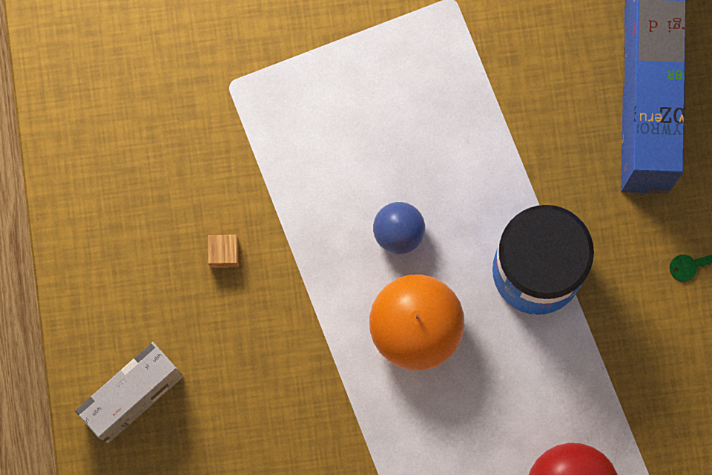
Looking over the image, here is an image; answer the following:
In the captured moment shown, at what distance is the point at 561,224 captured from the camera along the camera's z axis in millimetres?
1801

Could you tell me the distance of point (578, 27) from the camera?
1939 mm

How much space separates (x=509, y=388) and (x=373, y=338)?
12.4 cm

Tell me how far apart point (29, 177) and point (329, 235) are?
0.834ft

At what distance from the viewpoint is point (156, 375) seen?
5.999ft

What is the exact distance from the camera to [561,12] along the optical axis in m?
1.941

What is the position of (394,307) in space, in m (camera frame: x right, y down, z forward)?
(0.030, 0.056, 1.837)

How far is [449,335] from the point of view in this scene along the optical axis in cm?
183.9

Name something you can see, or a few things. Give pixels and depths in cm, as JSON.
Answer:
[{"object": "key", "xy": [687, 266], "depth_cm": 190.4}, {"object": "can", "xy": [542, 259], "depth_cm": 179.7}]

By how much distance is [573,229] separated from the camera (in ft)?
5.908

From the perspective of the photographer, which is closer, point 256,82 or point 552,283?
point 552,283

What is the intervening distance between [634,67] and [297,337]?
35.1 centimetres

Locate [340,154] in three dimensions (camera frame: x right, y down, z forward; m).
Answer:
(-0.013, -0.069, 1.924)

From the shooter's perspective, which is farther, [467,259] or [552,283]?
[467,259]

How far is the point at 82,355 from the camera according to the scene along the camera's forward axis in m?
1.901

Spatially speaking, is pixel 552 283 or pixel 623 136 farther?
pixel 623 136

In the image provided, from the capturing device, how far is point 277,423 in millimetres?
1890

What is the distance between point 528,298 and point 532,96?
202 mm
